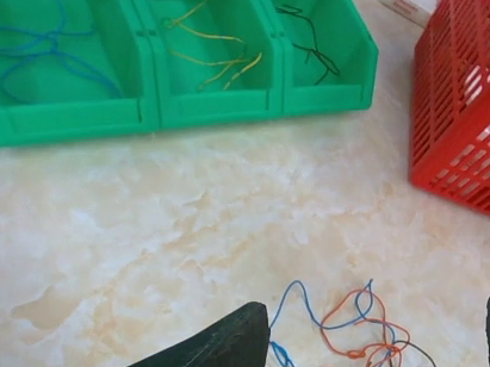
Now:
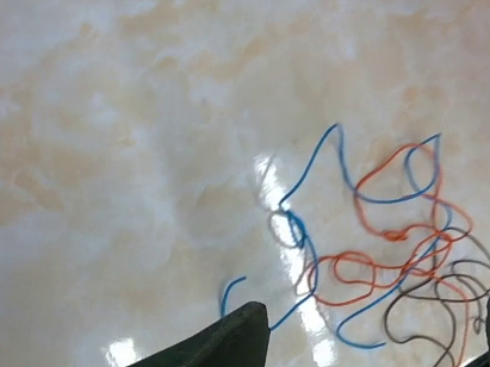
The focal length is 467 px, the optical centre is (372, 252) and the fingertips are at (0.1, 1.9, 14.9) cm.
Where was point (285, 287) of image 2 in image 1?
out of view
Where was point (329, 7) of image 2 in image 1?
[287, 217]
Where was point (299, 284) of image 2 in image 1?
out of view
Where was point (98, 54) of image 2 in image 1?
[150, 263]
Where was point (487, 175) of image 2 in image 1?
[422, 304]
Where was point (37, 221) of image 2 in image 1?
[113, 362]
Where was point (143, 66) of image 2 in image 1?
[176, 266]
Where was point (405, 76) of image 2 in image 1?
[346, 248]
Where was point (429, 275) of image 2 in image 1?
out of view
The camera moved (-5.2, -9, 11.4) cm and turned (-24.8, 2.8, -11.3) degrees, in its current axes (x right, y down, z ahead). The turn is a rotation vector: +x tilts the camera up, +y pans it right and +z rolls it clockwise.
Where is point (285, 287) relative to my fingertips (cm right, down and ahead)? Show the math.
In image 1: out of view, so can't triangulate
Depth by eye ≈ 27.9 cm
Right of the camera = (x - centre x) × depth / focal length = (285 - 372) × 27.9 / 467 = -5.2 cm
Down from the camera = (y - centre y) × depth / focal length = (287 - 252) × 27.9 / 467 = 2.1 cm
Offset = (right, down, depth) - fingertips = (-5.2, 2.1, 27.9) - (0.1, 1.9, 14.9) = (-5.3, 0.2, 13.0) cm
Between the fingers? no
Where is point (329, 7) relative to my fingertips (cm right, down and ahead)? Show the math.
In image 1: (287, 217)
Lens distortion: small
Corrected for the turn = (287, 217) rotated by (24.8, -2.8, 11.3) degrees = (281, -31)
Shift in x = 281 - 329 = -48 px
Pixels from centre = 281 - 372 = -91 px
Depth = (focal length × move right - pixels from centre × move ahead) / shift = (467 × (-5.2) - (-91) × 11.4) / (-48) = (-2428.4 - (-1037.4)) / (-48) = -1391 / (-48) = 29.0 cm
Right of the camera = (x - centre x) × depth / focal length = (329 - 372) × 29.0 / 467 = -2.7 cm
Down from the camera = (y - centre y) × depth / focal length = (7 - 252) × 29.0 / 467 = -15.2 cm
Offset = (right, down, depth) - fingertips = (-2.7, -15.2, 29.0) - (0.1, 1.9, 14.9) = (-2.8, -17.1, 14.1) cm
Between the fingers? no
